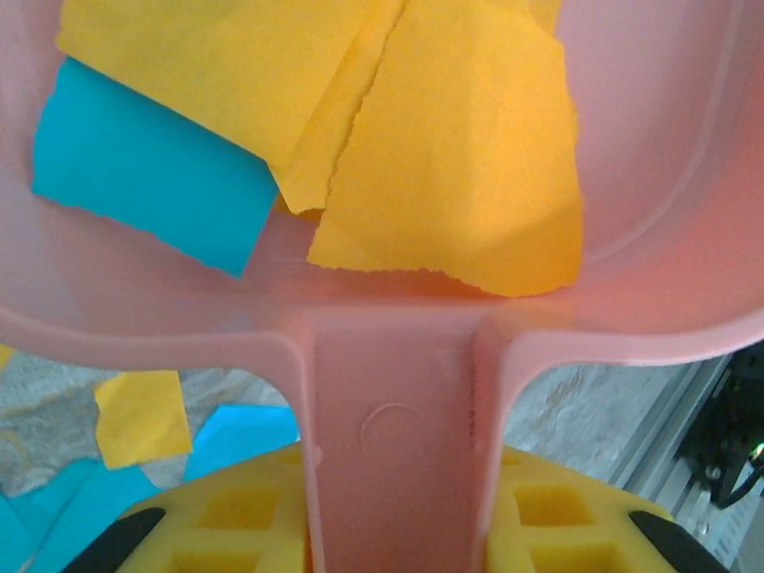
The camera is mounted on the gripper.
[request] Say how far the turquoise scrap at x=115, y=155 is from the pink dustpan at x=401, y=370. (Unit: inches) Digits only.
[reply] 2.5
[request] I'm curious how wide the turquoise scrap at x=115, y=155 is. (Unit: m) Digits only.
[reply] 0.022
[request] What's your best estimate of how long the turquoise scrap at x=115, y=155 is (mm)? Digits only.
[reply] 41
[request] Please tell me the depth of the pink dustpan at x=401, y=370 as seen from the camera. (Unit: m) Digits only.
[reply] 0.062
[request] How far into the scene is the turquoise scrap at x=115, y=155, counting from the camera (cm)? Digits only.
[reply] 8.0
